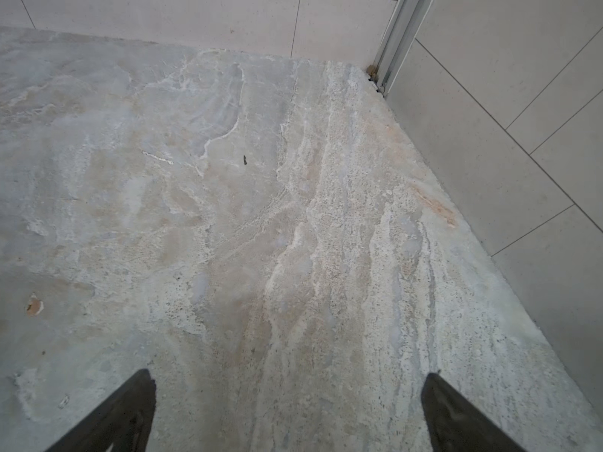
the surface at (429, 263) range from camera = 21.2 cm
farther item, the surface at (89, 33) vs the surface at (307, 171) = the surface at (89, 33)
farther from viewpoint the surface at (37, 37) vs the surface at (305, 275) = the surface at (37, 37)
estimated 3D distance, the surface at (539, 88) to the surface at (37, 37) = 50.0 cm
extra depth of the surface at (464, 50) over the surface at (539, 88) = 6.1 cm
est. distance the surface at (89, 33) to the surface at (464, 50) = 42.7 cm
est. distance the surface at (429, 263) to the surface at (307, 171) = 13.1 cm
